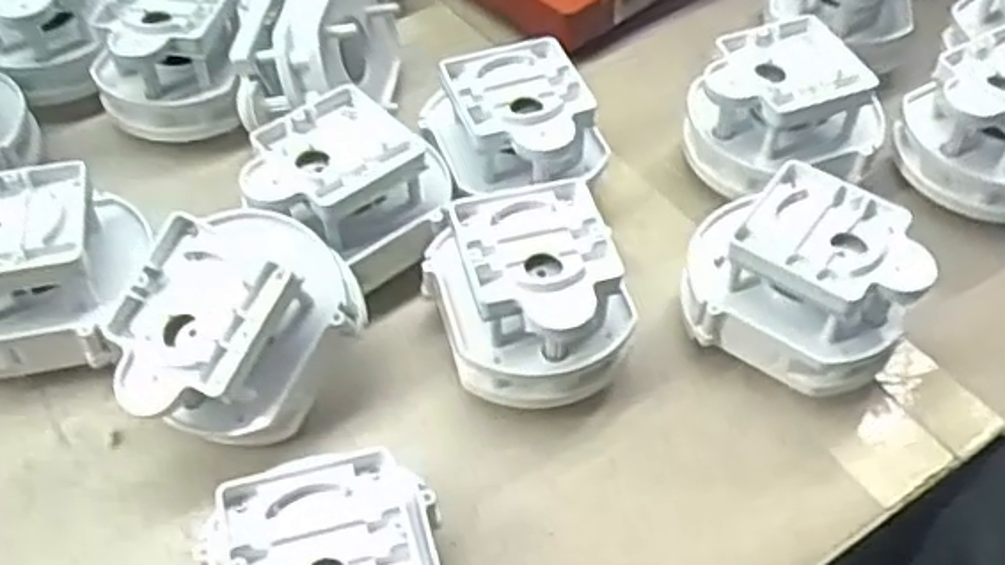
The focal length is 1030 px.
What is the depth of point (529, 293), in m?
0.298
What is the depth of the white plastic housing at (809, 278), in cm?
33.3
